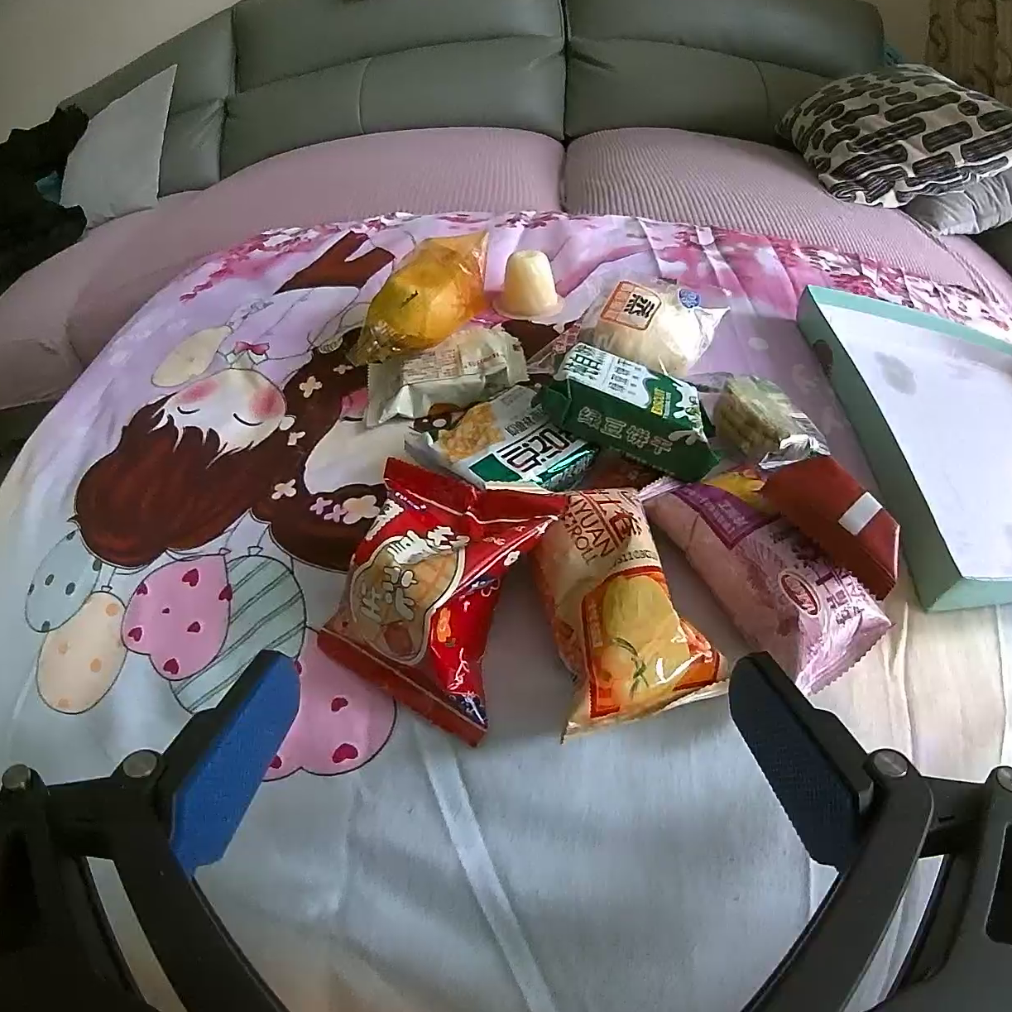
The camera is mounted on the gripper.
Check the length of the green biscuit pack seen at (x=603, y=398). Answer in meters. around 0.066 metres
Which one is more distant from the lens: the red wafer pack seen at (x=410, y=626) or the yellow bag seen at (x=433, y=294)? the yellow bag
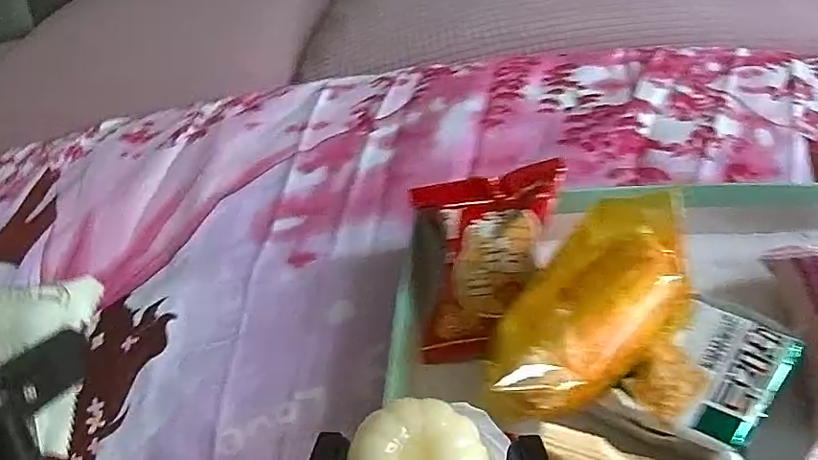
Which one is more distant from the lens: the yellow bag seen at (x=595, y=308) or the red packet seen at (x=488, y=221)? the red packet
